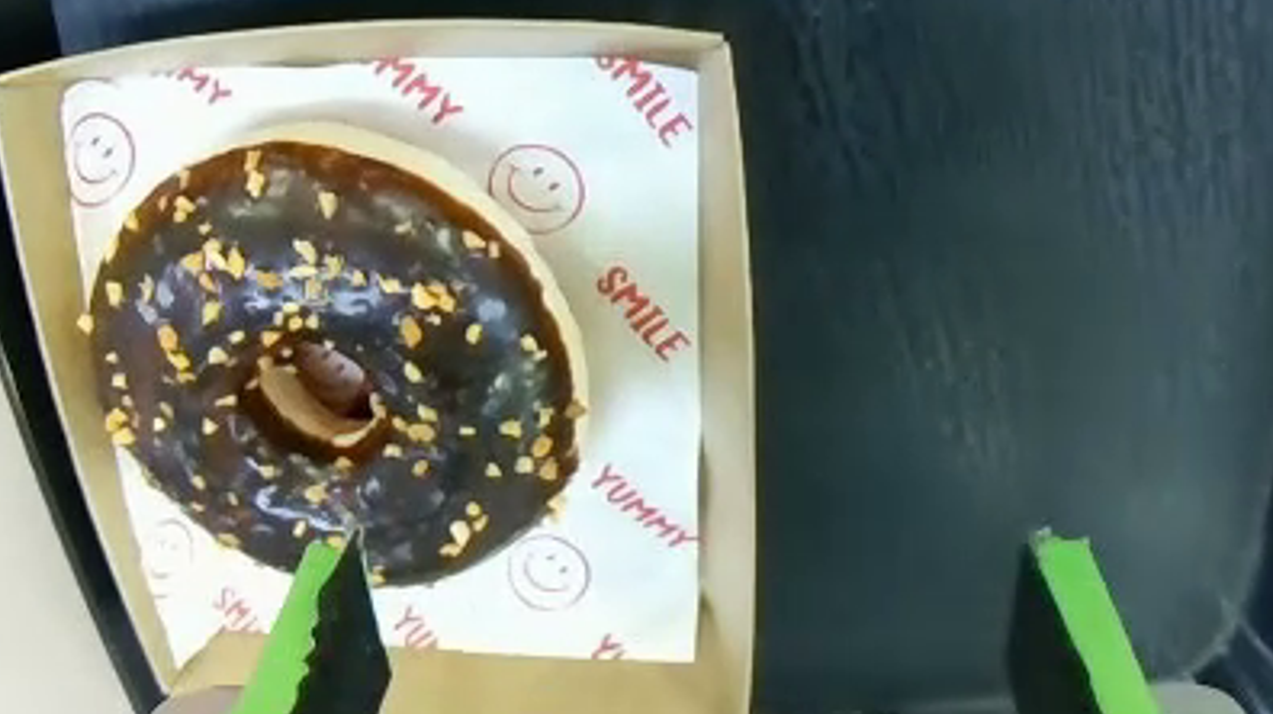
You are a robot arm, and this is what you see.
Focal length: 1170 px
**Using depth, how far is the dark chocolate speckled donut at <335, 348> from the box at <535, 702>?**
Approximately 9.3 centimetres

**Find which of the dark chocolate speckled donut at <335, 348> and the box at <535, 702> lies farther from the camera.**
The box

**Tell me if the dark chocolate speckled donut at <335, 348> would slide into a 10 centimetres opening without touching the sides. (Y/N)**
Y

